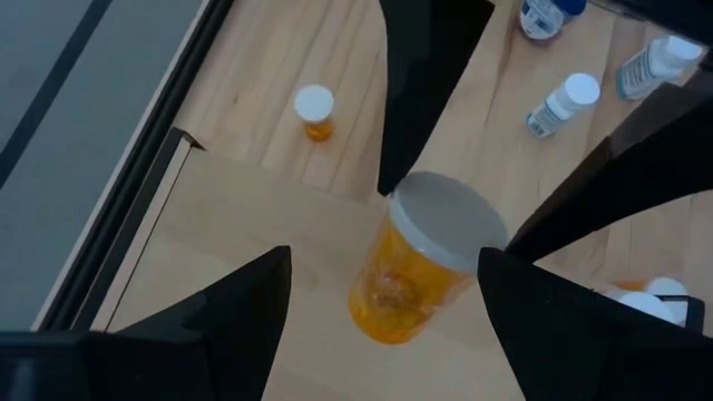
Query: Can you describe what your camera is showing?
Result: Black gripper fingers hold an orange, see-through pill bottle with a white lid above a wooden surface, with several other small bottles around it.
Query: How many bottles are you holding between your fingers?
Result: You are holding one bottle.
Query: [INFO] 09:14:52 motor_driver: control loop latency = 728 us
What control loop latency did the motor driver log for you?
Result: The logged control loop latency was 728 us.
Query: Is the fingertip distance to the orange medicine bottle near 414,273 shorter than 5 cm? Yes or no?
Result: yes
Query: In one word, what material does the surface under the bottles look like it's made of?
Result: Wood
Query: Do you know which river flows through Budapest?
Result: The Danube
